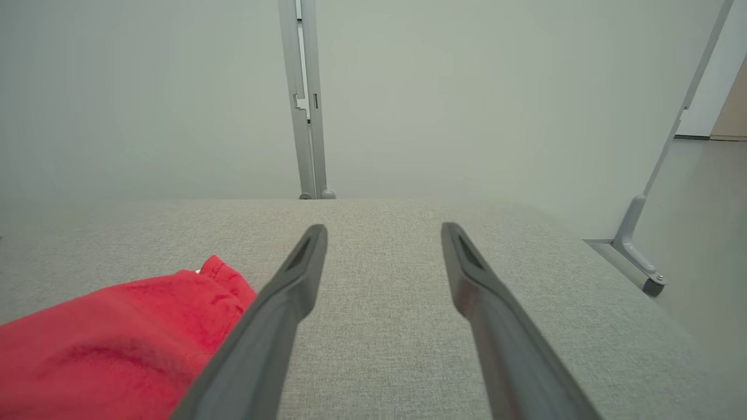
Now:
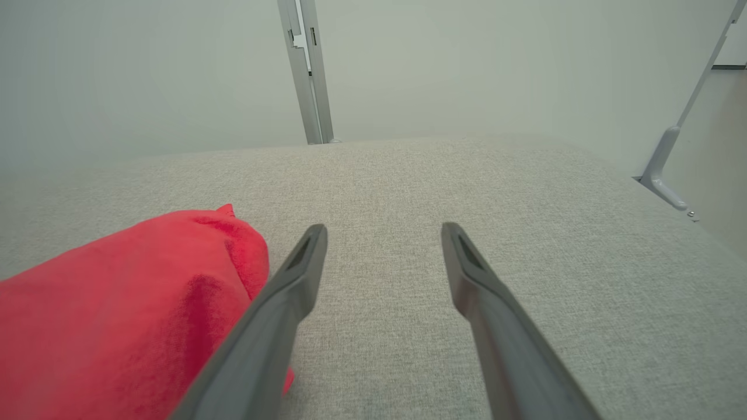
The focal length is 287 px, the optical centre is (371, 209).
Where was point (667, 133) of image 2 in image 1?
[634, 201]
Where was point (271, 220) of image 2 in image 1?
[262, 276]
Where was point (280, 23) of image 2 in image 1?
[286, 86]
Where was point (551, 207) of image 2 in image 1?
[515, 277]
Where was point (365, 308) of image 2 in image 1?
[342, 369]
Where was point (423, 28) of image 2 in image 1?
[413, 100]
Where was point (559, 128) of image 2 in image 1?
[535, 192]
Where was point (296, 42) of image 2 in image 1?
[300, 104]
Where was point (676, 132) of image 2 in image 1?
[642, 200]
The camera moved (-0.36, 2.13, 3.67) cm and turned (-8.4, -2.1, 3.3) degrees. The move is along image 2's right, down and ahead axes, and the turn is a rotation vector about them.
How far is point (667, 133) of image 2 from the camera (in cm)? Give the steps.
Same point in image 1: (634, 201)
Lens distortion: too large to triangulate
Depth ≈ 76.7 cm
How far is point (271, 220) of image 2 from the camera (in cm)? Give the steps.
Same point in image 1: (262, 276)
Lens distortion: small
Without the rotation = (262, 276) rotated by (8.4, 2.1, -3.3) degrees = (279, 238)
Disparity in y = 238 - 220 = 18 px
Pixels from centre = 238 - 209 = 29 px
Depth = (focal length * move down - pixels from centre * move ahead) / disparity = (287 * 2.13 - 29 * 3.67) / 18 = (611.31 - 106.43) / 18 = 504.88 / 18 = 28.0 cm
